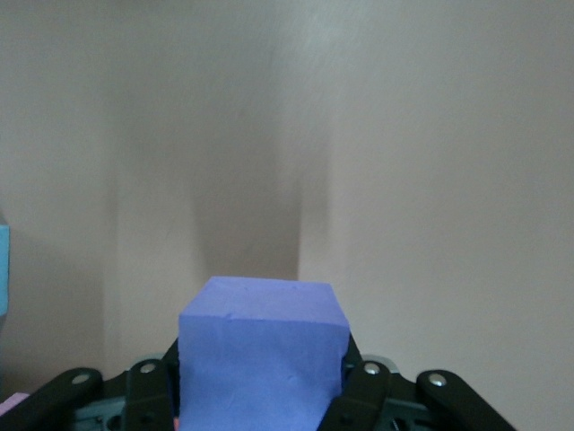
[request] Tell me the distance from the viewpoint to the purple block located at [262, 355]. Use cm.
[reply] 11.9 centimeters
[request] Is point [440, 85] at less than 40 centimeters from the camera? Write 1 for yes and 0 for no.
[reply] 1
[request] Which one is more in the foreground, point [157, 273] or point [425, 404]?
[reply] Point [425, 404]
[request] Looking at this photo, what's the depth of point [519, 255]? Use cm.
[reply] 24.6 centimeters
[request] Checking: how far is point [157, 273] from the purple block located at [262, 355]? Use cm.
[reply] 14.3 centimeters
